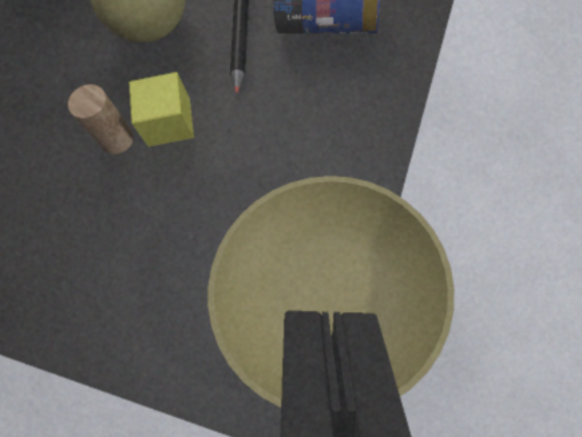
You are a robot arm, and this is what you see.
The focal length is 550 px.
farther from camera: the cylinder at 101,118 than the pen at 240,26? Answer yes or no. No.
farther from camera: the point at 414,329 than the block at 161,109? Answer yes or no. No.
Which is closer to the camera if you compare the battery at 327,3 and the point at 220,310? The point at 220,310.
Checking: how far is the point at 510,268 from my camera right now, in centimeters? Approx. 27.8 cm.
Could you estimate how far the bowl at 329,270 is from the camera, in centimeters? Approx. 28.4 cm.
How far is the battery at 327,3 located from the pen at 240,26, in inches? Approx. 2.3 in.
